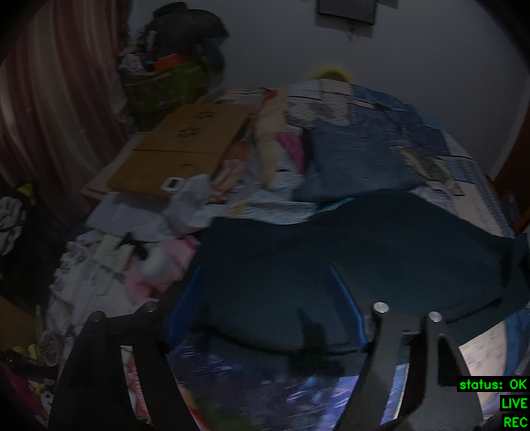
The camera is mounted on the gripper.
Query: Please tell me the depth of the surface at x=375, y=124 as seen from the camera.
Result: around 605 mm
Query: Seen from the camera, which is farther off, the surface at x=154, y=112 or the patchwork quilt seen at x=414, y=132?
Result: the surface at x=154, y=112
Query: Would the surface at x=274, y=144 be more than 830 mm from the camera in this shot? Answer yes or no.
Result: no
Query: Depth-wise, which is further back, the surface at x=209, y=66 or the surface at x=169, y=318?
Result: the surface at x=209, y=66
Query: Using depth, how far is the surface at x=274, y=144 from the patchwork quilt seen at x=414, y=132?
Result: around 550 mm
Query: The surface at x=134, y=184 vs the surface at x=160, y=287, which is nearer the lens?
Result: the surface at x=160, y=287
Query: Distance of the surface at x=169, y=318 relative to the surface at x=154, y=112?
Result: around 1680 mm
